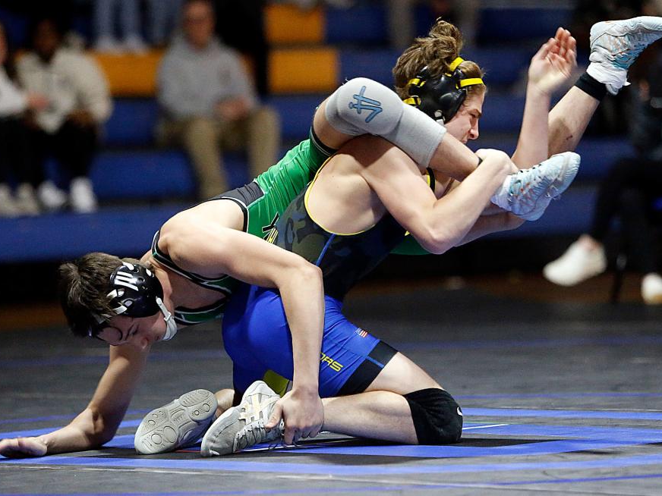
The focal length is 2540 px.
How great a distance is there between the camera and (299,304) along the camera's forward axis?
6.07 m

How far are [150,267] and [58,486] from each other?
1.00m

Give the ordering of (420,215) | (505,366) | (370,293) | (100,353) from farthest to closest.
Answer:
(370,293), (100,353), (505,366), (420,215)

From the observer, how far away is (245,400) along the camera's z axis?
618 centimetres

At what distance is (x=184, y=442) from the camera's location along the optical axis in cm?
666

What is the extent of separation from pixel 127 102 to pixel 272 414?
10498mm

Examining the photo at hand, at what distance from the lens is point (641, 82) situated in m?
13.9

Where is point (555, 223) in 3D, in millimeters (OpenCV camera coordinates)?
(1470, -162, 16642)

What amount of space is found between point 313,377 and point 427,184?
75 centimetres

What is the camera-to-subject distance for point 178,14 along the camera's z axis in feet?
56.5

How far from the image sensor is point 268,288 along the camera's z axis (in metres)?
6.46

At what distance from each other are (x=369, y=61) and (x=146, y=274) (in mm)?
11863

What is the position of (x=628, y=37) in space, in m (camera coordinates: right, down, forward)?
(0.80, -0.56, 6.81)

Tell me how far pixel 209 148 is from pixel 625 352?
19.6 ft

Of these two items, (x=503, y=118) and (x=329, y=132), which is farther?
(x=503, y=118)

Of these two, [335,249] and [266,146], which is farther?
[266,146]

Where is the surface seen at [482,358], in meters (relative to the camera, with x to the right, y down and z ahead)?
(0.59, 0.43, 9.98)

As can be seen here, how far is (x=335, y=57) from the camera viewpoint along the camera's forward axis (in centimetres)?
1806

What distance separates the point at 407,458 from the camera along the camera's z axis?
595 cm

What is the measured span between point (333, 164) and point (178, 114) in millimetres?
9330

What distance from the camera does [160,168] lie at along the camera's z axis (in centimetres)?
1569

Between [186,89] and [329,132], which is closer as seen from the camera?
[329,132]

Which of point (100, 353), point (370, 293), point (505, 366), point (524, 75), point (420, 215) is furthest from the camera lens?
point (524, 75)
